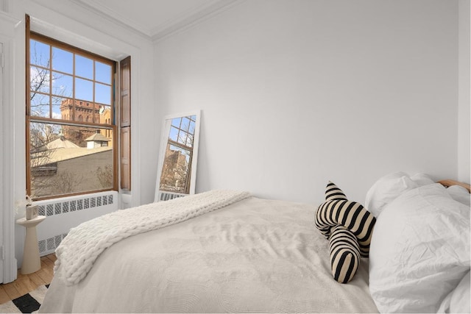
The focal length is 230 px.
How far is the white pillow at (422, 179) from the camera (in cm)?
147.5
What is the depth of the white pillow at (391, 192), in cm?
129.3
